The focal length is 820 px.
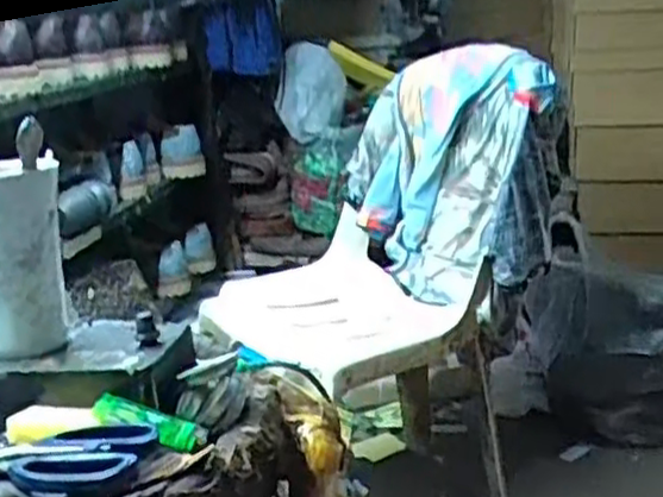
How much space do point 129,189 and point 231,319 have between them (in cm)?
38.3

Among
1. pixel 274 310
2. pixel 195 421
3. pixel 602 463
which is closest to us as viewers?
pixel 195 421

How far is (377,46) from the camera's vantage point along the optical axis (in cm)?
259.1

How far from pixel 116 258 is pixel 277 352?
0.336 metres

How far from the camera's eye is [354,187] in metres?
1.434

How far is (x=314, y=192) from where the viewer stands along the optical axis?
1925mm

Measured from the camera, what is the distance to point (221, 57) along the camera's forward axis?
69.80 inches

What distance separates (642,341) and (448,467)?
1.478 ft

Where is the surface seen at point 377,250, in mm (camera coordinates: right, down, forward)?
(81, 3, 1428)

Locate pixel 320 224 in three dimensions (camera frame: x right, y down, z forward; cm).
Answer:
(-2.5, -5.7, 191.6)

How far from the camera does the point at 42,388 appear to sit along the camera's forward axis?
23.39 inches

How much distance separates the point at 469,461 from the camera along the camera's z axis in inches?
61.59

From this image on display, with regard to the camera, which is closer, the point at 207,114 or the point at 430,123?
the point at 430,123

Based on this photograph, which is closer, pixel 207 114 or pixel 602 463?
pixel 602 463

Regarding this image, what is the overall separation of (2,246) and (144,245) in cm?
99.0

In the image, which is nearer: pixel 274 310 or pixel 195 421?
pixel 195 421

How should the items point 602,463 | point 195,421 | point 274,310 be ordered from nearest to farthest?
point 195,421, point 274,310, point 602,463

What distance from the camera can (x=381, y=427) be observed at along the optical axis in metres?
1.657

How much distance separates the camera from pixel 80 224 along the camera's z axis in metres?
1.332

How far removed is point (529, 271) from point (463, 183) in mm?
201

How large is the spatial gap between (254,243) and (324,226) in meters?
0.172

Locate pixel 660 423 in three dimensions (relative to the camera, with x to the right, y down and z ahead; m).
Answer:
(0.632, 0.338, 1.583)

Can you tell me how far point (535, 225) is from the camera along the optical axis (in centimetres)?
118.0
